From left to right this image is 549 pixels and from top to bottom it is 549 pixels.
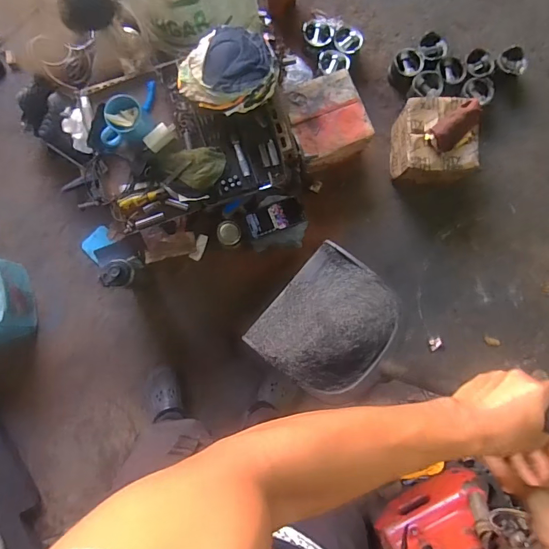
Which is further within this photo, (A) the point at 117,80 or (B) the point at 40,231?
(B) the point at 40,231

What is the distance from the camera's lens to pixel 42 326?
1.257m

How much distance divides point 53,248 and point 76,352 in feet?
1.094

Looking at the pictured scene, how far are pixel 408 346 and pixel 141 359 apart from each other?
2.713 ft

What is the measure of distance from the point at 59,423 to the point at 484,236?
4.756 feet

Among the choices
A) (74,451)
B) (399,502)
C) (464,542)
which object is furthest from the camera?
(74,451)

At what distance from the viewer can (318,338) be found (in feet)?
2.529

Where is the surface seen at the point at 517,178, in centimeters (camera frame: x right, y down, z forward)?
(77.9, -31.0, 131.2)

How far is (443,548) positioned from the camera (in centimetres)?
81.8

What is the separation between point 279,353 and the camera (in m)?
0.774

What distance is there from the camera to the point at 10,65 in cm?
127.6

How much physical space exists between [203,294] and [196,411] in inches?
13.55

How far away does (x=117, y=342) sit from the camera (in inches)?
50.37

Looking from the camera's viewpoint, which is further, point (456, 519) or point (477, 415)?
point (456, 519)

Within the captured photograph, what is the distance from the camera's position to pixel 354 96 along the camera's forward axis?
1158 mm

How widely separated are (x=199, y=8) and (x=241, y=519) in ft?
3.830

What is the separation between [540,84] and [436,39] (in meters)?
0.394

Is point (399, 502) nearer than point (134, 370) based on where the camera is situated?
Yes

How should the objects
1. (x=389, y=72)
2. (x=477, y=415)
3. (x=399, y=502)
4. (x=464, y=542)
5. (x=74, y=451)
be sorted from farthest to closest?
(x=389, y=72)
(x=74, y=451)
(x=399, y=502)
(x=464, y=542)
(x=477, y=415)

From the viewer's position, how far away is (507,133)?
130.2 cm

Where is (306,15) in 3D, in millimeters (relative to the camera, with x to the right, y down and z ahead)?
(105, -846, 1317)

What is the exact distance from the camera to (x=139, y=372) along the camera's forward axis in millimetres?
1271

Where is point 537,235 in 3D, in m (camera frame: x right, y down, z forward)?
(0.844, -0.124, 1.321)
